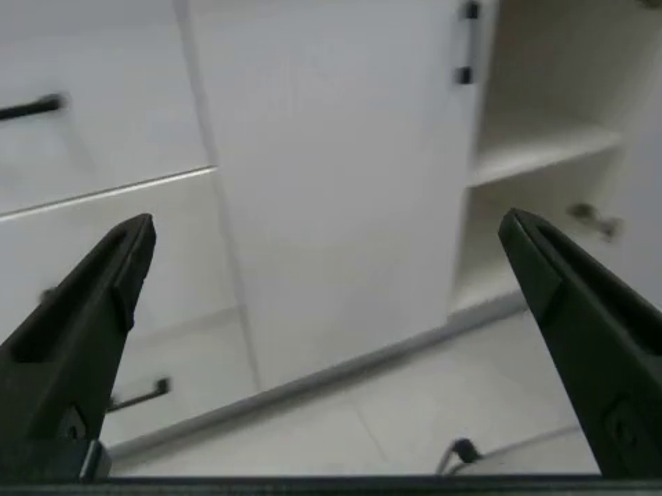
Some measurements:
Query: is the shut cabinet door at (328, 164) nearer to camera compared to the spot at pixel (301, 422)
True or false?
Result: True
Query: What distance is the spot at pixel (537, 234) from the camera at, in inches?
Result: 4.9 in
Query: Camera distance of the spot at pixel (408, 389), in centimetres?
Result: 90.9 cm
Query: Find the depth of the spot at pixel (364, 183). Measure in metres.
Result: 0.660 m
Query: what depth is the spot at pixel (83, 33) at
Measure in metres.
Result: 0.428 m
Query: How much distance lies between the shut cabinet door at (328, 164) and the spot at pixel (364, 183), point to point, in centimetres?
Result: 6.9 cm
